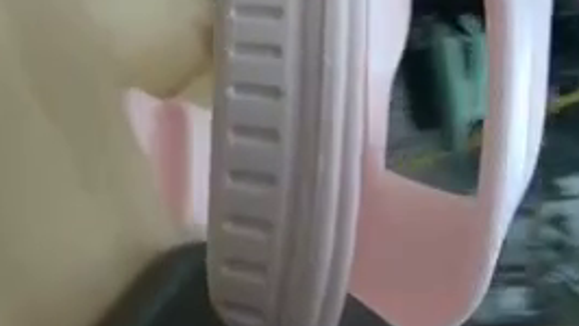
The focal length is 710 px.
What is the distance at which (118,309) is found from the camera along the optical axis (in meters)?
0.353

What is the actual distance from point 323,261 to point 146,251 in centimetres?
32.4

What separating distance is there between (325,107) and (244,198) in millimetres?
14

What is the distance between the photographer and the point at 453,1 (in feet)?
2.021

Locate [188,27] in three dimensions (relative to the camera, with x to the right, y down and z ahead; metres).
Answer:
(-0.087, -0.115, 0.598)

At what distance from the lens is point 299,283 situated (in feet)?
0.272

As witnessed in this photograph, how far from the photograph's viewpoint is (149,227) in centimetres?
39.9

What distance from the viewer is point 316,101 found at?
0.270ft

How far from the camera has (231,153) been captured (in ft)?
0.276

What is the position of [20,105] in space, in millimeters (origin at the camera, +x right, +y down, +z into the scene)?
(-123, -26, 311)

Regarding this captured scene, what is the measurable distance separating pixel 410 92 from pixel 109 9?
566mm

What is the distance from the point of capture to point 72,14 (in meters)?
0.361

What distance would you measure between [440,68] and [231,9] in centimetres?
90.4

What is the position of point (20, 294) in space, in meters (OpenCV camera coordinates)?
(-0.116, 0.057, 0.294)

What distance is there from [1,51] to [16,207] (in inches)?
2.80

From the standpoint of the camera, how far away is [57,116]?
1.102 feet

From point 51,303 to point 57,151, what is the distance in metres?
0.073

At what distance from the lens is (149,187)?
1.329ft
